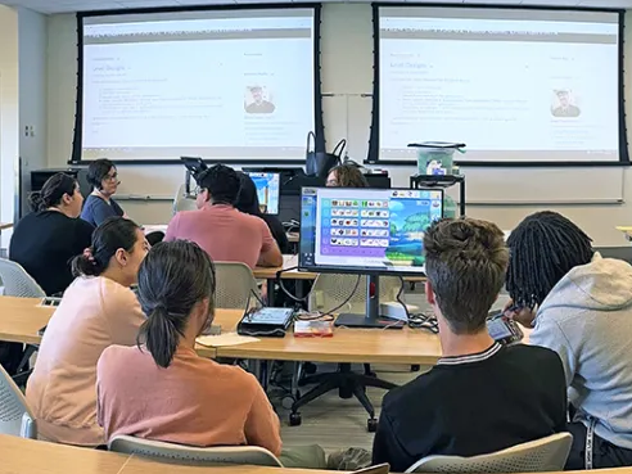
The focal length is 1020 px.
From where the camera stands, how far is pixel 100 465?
82.2 inches

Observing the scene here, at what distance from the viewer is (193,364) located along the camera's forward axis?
2.20 m

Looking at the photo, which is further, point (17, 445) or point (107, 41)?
point (107, 41)

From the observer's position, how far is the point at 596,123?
1028 centimetres

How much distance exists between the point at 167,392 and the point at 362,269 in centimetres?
172

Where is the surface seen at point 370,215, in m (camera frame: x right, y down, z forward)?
(0.21, -0.08, 3.81)

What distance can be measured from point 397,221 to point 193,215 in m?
1.36

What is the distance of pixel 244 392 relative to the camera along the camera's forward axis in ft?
7.31

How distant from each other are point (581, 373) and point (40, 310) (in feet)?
7.80

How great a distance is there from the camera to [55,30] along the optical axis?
10.7m

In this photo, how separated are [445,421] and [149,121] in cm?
883

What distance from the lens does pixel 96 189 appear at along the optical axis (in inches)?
258

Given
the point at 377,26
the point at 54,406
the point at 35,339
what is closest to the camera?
the point at 54,406

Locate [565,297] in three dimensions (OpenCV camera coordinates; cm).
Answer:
(59, 14, 237)

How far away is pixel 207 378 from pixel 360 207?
5.69 feet

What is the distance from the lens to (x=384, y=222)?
380 centimetres

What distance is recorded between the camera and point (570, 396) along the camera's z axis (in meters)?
2.42

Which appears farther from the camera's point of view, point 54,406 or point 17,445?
point 54,406

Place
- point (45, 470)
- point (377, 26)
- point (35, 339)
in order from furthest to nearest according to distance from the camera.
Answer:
point (377, 26) → point (35, 339) → point (45, 470)

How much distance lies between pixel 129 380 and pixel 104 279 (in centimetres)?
71

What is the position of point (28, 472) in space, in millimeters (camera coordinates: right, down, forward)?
(-571, 470, 2054)

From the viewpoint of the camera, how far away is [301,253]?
12.9 ft

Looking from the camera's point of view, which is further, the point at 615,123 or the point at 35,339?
the point at 615,123
